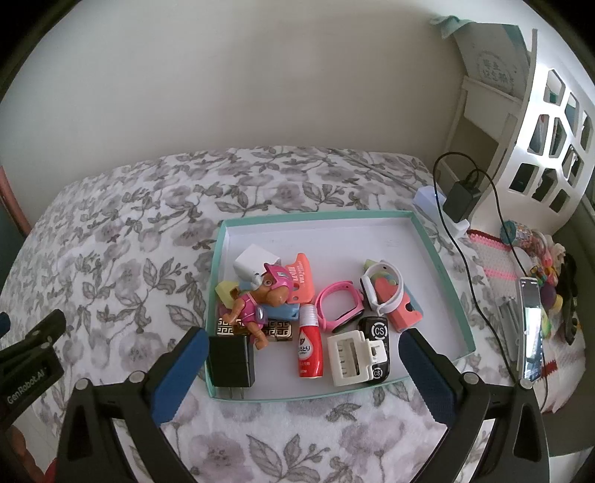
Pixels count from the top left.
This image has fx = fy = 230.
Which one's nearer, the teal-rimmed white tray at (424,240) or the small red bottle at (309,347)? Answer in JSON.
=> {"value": "small red bottle"}
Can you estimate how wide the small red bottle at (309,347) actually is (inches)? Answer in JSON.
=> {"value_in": 0.9}
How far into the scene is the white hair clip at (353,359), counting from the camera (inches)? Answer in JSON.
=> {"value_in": 7.8}
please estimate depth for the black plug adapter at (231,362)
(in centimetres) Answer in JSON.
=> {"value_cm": 18.9}
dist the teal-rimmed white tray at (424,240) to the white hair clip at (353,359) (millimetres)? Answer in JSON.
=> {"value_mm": 212}
